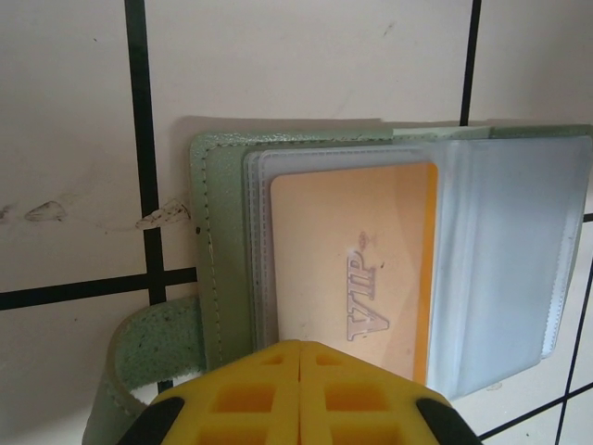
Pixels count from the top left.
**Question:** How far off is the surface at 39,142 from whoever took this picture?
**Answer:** 0.073 m

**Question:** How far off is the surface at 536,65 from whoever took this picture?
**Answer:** 0.130 m

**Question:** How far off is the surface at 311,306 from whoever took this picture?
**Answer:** 0.102 m

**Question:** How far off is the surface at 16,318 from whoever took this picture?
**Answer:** 0.078 m

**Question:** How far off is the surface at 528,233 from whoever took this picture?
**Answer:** 0.142 m

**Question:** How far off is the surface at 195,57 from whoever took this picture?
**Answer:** 0.082 m

